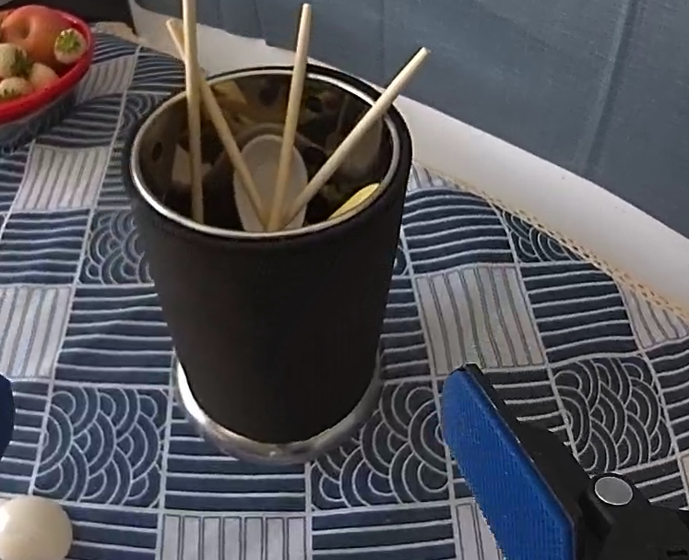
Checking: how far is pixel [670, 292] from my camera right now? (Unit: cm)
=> Around 39.6 cm.
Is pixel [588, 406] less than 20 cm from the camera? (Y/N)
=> N.
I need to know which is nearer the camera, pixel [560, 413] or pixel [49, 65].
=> Pixel [560, 413].
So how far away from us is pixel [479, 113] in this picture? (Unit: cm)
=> Around 44.7 cm.
